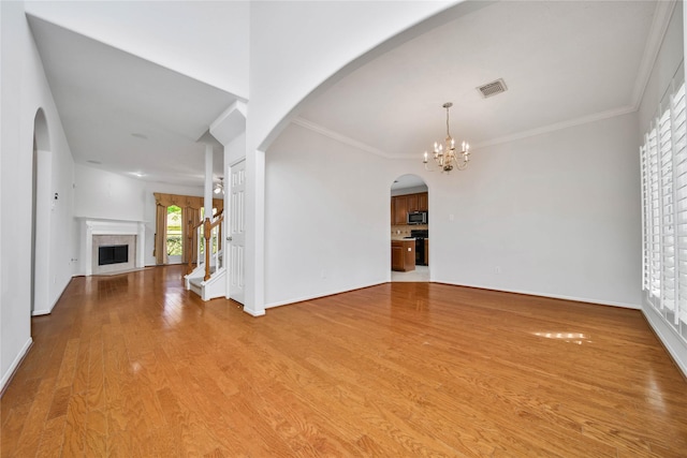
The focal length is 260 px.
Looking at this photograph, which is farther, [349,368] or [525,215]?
[525,215]

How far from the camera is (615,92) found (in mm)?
3139

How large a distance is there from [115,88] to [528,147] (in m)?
5.92

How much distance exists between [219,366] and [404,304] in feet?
8.29

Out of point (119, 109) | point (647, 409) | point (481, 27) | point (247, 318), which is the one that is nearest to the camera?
point (647, 409)

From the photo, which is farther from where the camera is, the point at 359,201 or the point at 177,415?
the point at 359,201

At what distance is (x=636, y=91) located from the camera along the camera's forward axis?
3088 mm

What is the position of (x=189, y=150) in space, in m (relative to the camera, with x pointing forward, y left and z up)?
(5.41, 3.21, 1.63)

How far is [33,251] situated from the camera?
327cm

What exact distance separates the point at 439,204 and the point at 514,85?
2.59m

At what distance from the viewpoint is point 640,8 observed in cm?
195

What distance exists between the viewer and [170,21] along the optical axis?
2.71 m

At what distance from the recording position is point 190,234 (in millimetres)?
8789

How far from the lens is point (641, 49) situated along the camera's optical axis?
7.80 feet

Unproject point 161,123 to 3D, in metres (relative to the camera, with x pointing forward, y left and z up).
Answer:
(4.05, 2.84, 1.64)

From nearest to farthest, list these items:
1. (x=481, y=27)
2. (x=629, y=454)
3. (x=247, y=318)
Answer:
(x=629, y=454) < (x=481, y=27) < (x=247, y=318)

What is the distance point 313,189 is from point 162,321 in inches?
101

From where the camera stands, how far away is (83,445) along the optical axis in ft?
4.01

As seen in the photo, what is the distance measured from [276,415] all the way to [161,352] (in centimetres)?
139

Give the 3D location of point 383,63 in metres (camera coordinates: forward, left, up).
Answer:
(2.58, -0.40, 1.64)

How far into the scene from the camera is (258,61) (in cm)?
317

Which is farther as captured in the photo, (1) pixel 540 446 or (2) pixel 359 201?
(2) pixel 359 201

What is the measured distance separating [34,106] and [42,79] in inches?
21.1
